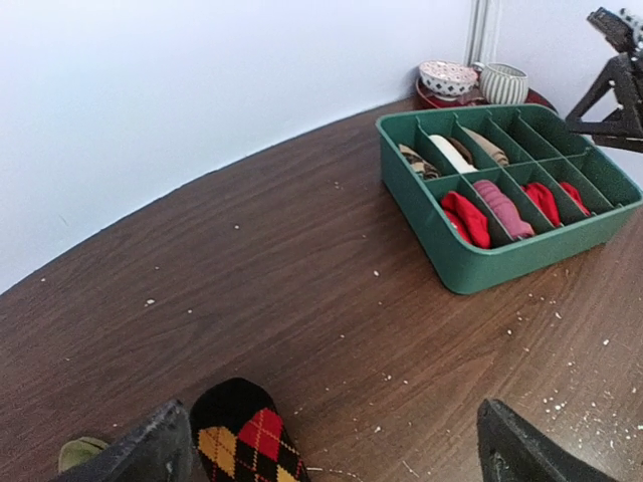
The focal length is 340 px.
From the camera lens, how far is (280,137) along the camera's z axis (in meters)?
0.539

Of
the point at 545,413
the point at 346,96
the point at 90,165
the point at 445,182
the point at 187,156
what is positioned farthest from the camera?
the point at 346,96

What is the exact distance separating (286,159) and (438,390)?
37.6cm

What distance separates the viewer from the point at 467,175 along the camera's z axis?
349mm

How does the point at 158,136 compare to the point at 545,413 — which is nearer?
the point at 545,413

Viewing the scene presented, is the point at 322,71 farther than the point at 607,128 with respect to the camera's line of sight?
Yes

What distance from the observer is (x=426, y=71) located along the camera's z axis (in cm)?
56.8

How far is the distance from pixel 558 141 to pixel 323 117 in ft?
1.299

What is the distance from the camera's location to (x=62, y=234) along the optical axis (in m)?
0.397

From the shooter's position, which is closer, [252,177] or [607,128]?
[607,128]

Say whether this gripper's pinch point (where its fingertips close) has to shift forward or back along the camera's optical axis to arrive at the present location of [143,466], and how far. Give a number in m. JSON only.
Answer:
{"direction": "back", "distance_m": 0.029}

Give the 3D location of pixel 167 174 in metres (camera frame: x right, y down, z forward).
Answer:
(-0.244, -0.113, 0.457)

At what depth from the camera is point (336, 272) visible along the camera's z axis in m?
0.354

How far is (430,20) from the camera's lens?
54.8cm

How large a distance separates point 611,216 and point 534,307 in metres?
0.138

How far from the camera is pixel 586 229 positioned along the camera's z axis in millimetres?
286

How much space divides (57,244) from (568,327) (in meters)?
0.678

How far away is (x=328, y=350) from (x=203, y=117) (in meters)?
0.363

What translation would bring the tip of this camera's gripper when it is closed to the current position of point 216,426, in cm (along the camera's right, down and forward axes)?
(-9.4, 9.2, 14.7)

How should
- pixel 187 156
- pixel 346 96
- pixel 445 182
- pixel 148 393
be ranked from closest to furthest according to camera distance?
pixel 148 393 → pixel 445 182 → pixel 187 156 → pixel 346 96

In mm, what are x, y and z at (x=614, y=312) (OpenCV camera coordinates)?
(330, 73, 293)

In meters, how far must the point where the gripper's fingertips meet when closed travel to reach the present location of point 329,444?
0.185

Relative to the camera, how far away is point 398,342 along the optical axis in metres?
0.300

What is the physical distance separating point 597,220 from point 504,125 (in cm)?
23.1

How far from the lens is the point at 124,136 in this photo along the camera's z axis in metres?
0.379

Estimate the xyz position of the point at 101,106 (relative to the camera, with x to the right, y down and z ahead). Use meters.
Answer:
(-0.291, -0.182, 0.336)

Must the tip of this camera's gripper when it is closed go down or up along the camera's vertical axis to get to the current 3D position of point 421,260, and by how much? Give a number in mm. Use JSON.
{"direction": "up", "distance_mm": 41}
